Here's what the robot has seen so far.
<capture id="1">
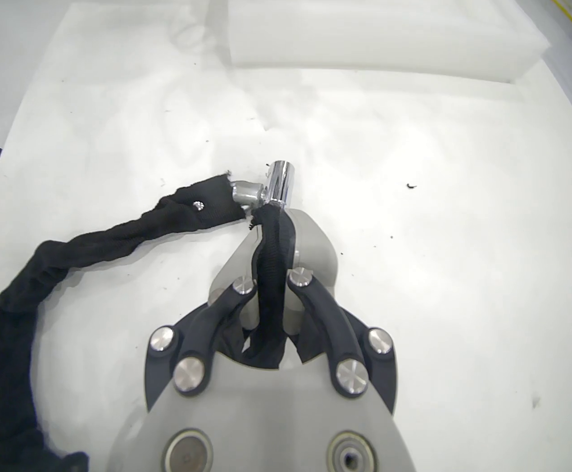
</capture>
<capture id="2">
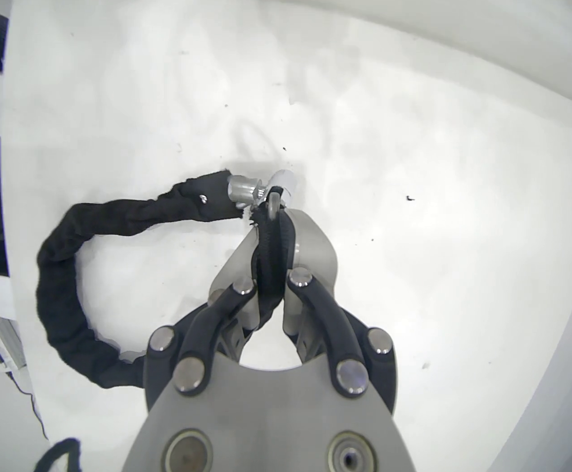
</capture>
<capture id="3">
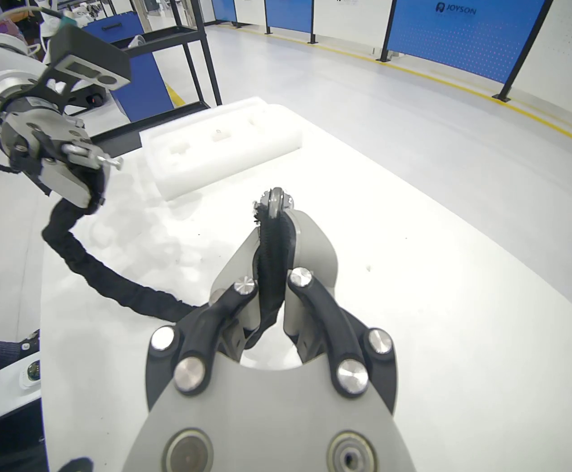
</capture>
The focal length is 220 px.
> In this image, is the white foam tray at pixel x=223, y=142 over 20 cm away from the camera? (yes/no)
Yes
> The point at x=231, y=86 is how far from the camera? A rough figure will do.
About 222 cm
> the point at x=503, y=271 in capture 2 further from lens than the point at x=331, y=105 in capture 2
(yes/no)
Yes
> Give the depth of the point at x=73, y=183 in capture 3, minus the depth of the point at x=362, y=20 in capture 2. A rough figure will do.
4 cm
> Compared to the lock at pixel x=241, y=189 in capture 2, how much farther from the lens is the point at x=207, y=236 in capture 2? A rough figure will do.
About 4 cm
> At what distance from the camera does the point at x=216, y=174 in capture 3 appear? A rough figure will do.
About 40 cm
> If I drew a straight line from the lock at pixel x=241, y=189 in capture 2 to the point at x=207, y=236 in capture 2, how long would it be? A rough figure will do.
About 6 cm
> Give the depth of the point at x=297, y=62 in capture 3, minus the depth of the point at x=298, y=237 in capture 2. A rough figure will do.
251 cm
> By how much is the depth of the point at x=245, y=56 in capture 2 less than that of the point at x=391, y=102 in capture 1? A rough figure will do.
4 cm
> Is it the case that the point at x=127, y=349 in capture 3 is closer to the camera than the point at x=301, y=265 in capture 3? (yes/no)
No
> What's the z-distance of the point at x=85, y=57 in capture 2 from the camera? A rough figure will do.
About 14 cm
